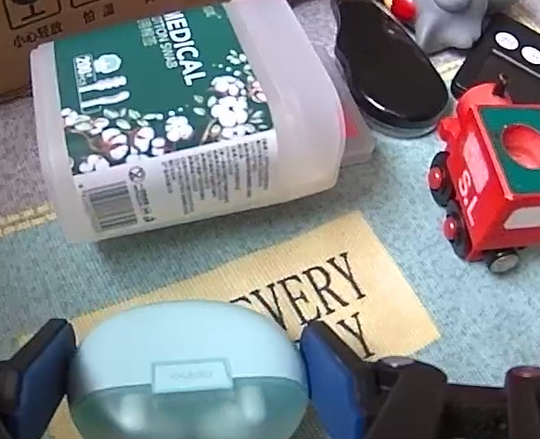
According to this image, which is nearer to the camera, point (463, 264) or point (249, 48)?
point (249, 48)

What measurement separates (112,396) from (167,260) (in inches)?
2.79

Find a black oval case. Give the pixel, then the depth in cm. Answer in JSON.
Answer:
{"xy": [391, 62], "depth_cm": 23.7}

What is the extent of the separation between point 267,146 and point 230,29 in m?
0.041

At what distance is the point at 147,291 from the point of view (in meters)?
0.184

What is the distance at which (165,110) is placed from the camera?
155 millimetres

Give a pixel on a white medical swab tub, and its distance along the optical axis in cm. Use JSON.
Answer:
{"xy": [187, 119], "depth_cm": 15.4}

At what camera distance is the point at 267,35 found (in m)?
0.173

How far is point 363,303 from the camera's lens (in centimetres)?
18.9

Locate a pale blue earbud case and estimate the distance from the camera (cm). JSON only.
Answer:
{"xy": [187, 387], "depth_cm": 12.6}

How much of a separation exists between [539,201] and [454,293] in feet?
0.153

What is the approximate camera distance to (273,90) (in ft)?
0.531

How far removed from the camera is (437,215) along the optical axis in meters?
0.211

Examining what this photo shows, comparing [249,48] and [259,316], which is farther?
[249,48]

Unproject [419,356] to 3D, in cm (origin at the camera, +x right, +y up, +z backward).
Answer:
(4.7, -4.2, -18.1)

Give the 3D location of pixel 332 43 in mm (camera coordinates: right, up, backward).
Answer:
(29, 77, -257)

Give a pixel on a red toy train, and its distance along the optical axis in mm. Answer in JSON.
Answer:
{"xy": [501, 172], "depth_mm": 162}

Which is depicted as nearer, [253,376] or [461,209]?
[253,376]

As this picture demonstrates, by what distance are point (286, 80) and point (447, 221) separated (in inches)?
3.02

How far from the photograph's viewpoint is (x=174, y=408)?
12.5 cm

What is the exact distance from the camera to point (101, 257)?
0.620ft
